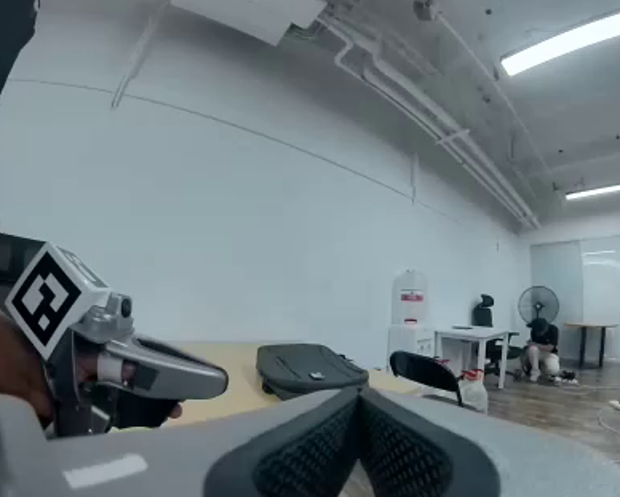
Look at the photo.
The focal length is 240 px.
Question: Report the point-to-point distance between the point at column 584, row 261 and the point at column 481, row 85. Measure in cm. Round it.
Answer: About 328 cm

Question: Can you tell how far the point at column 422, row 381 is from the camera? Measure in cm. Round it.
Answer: About 102 cm

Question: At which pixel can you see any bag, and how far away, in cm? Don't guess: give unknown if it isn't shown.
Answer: column 313, row 369, 80 cm

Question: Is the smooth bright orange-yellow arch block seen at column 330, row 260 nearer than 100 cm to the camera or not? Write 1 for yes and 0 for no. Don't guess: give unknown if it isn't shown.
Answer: unknown

